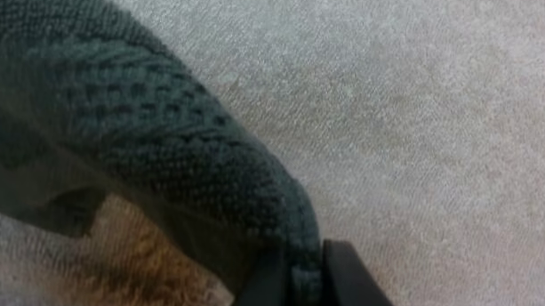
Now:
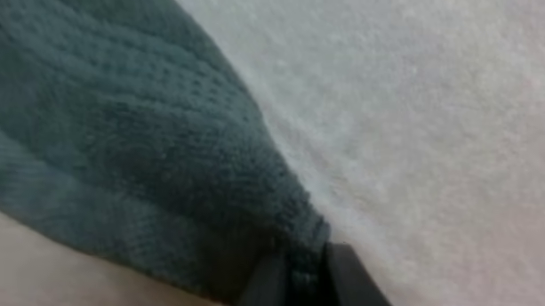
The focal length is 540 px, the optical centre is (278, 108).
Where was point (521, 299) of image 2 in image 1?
out of view
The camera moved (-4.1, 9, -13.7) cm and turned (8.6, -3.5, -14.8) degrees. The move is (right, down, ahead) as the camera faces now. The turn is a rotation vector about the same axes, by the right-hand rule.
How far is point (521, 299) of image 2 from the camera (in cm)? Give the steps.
Match in image 1: out of view, so can't triangulate
Estimated depth ≈ 37.9 cm
